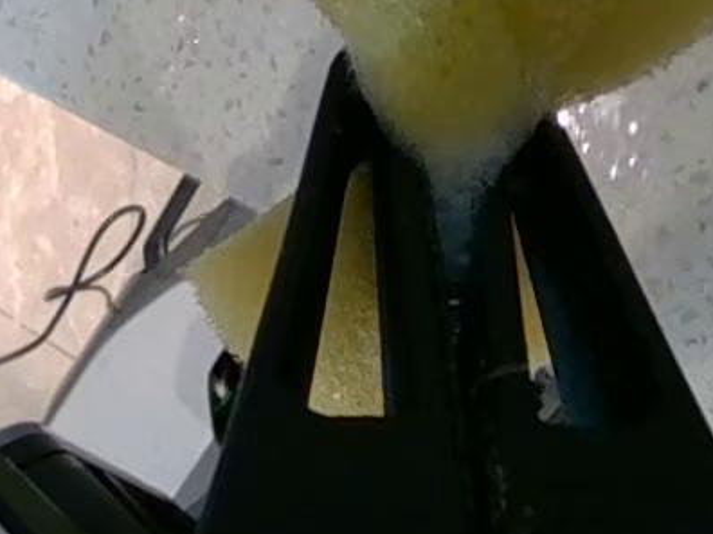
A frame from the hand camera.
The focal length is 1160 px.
1. Estimate the real-world distance between point x=11, y=42 and point x=29, y=376. Give it in centimetres. A rough figure will do. Leave out the unit.
126
2. What depth does the camera see point x=135, y=4 at in centimetres? A rough figure will do. Leave out the unit.
31
3. Please report the distance between the lens and point x=263, y=148. Give it in centimetres. A rough figure will do. Leave out the unit.
30
4. Now find how far point x=449, y=142 is from point x=22, y=401. Give it in centimetres. A rough figure will do. Leave out the unit.
152
5. Which is farther out, point x=22, y=401 or point x=11, y=42?
point x=22, y=401
6. how far between point x=6, y=195 and point x=263, y=148
Give it in centimetres. A rough figure will do. Leave out the unit.
127
7. Who's closer to the camera, point x=449, y=142 or point x=6, y=195?
point x=449, y=142
8. What depth does the camera see point x=29, y=376 at in centimetres? A rough figure will do. Leave out the unit.
153
